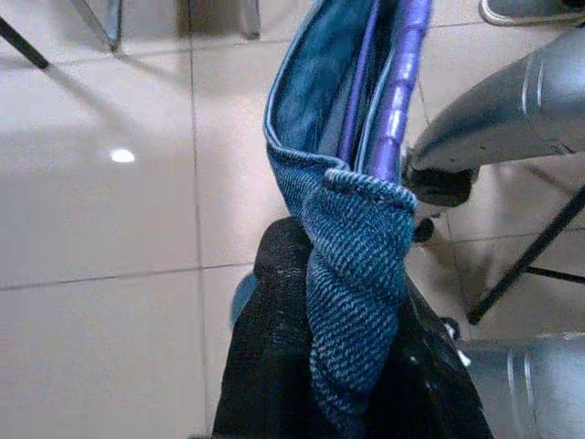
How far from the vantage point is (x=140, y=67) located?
924mm

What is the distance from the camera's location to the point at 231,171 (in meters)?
0.865

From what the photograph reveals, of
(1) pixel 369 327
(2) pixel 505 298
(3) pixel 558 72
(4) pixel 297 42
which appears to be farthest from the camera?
(2) pixel 505 298

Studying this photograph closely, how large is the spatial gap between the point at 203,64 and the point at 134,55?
0.577 ft

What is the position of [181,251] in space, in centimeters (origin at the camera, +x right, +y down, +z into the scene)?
(-25.3, 6.9, 82.0)

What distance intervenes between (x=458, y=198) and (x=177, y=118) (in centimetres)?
67.4

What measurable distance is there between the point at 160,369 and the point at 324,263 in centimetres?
81.6

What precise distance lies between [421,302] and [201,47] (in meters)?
1.019

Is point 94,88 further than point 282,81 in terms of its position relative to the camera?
Yes

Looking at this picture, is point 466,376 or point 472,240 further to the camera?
point 472,240

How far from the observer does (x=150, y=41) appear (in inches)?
37.05

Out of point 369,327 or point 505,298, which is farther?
point 505,298

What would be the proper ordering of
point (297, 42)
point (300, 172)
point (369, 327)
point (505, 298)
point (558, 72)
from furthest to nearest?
point (505, 298) → point (558, 72) → point (297, 42) → point (300, 172) → point (369, 327)

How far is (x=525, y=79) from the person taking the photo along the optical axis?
33.2 centimetres

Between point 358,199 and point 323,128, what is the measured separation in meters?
0.070

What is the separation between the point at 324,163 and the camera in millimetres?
82

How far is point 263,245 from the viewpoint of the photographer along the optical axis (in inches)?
3.33

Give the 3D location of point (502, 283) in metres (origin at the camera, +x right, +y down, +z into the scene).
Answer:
(0.410, 0.126, 0.737)

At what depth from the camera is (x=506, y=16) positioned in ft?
3.139

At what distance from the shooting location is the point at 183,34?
0.948m

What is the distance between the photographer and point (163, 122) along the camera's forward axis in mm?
891

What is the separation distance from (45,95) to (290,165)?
105.5 cm

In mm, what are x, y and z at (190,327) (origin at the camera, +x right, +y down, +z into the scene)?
(-223, 226, 783)
